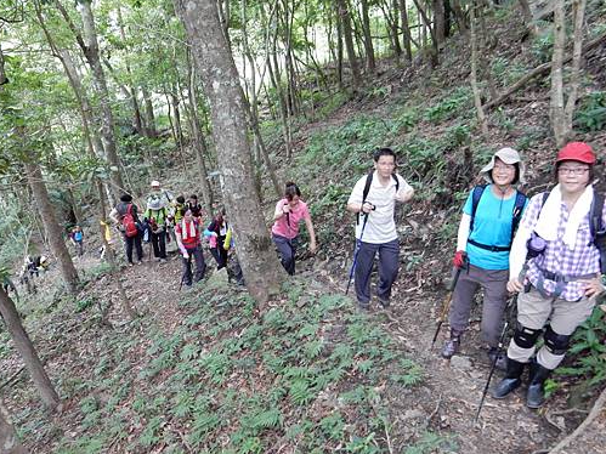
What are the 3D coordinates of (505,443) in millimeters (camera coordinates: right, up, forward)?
(1732, -1855, 3676)

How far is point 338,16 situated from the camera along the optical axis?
1613 centimetres

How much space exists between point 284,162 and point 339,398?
11311 millimetres

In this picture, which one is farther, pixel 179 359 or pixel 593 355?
pixel 179 359

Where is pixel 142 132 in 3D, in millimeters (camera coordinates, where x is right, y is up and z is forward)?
(-10448, 6127, 27073)

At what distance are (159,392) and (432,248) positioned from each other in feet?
15.4

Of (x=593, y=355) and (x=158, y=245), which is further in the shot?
(x=158, y=245)

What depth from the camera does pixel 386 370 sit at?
4519mm

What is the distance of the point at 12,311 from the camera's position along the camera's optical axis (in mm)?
6429

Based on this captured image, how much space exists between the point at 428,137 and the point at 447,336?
5333 mm

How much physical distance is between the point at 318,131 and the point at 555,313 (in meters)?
12.9

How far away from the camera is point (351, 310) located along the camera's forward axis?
19.5 feet

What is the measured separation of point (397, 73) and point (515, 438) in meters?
15.9

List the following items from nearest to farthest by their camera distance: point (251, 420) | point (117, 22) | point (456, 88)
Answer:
point (251, 420)
point (456, 88)
point (117, 22)

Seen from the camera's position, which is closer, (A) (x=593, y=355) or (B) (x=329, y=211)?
(A) (x=593, y=355)

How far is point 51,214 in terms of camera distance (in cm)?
1183

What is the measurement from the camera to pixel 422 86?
13803mm

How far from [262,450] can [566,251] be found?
3412mm

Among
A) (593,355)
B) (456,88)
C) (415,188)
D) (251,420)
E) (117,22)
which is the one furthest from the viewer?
(117,22)

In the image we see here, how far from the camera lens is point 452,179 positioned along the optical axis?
746cm

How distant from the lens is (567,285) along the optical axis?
3477 mm

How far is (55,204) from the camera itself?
25696 millimetres

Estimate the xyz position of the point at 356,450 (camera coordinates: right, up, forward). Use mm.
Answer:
(475, -2006, 3804)
